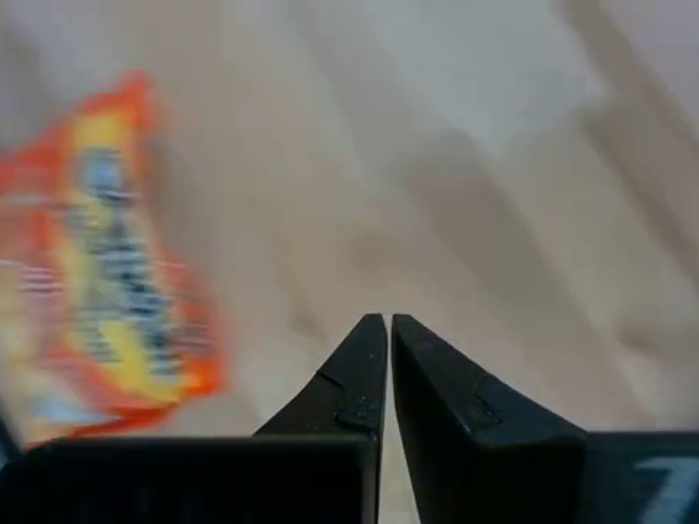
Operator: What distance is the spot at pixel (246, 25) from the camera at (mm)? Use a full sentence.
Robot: Looking through the camera, the spot at pixel (246, 25) is about 178 millimeters away.
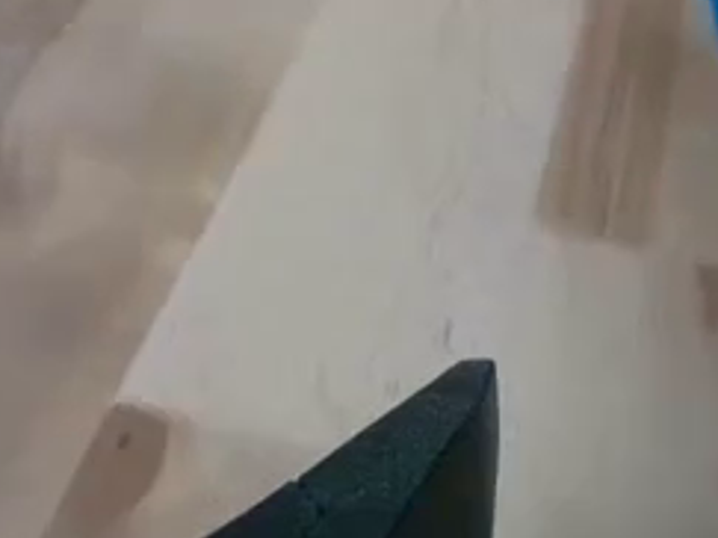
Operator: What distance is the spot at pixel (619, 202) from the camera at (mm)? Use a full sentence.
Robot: Looking through the camera, the spot at pixel (619, 202) is about 145 millimeters away.
